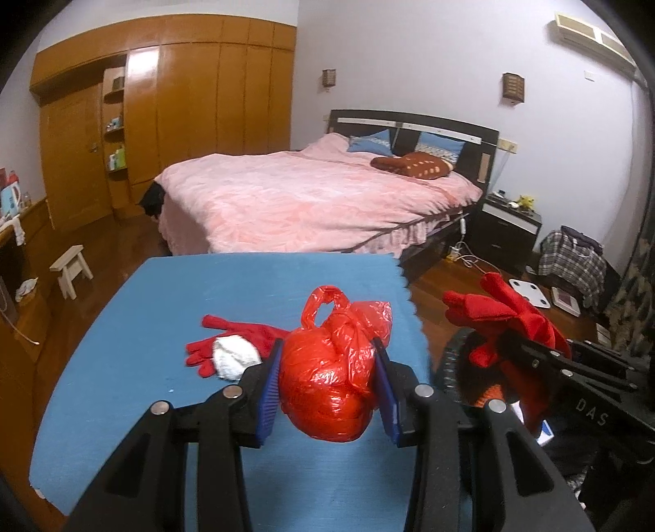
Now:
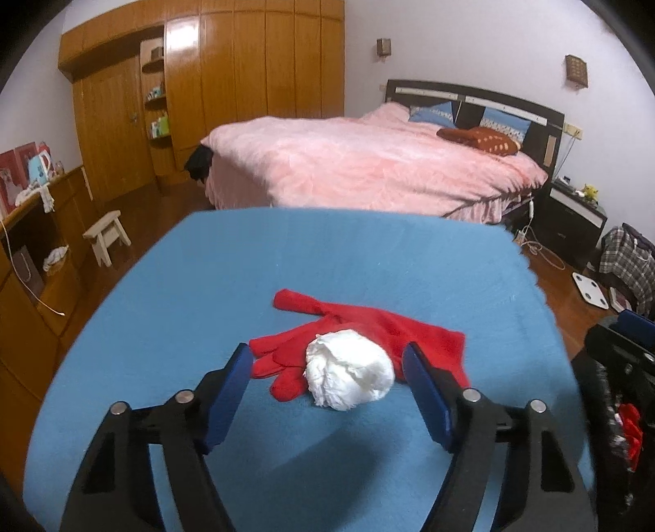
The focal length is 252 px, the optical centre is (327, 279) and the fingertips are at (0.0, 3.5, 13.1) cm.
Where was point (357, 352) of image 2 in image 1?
[236, 346]
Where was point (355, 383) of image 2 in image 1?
[236, 362]
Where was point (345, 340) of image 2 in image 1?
[231, 339]
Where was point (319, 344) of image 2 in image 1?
[217, 342]
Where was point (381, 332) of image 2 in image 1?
[259, 337]
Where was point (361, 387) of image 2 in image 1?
[241, 365]
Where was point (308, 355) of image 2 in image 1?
[213, 349]
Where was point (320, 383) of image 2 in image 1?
[220, 364]
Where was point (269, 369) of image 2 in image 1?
[197, 360]
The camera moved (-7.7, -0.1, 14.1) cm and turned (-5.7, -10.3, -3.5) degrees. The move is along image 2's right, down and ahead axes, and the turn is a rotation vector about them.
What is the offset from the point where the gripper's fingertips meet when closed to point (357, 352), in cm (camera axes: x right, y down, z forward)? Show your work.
In image 1: (236, 346)
Lens distortion: too large to triangulate
Depth ~ 15.0 cm
Right of the camera ~ 1.9 cm
Down from the camera ~ 4.6 cm
Offset = (right, down, depth) - fingertips = (1.9, 4.6, 15.0) - (0.0, 3.5, 13.1) = (1.9, 1.1, 1.9) cm
Between the fingers? no
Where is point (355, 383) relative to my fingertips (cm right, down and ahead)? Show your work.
In image 1: (236, 362)
Lens distortion: too large to triangulate
Depth ~ 14.6 cm
Right of the camera ~ 1.7 cm
Down from the camera ~ 6.5 cm
Offset = (right, down, depth) - fingertips = (1.7, 6.5, 14.6) - (0.0, 3.5, 13.1) = (1.7, 3.0, 1.5) cm
Between the fingers? no
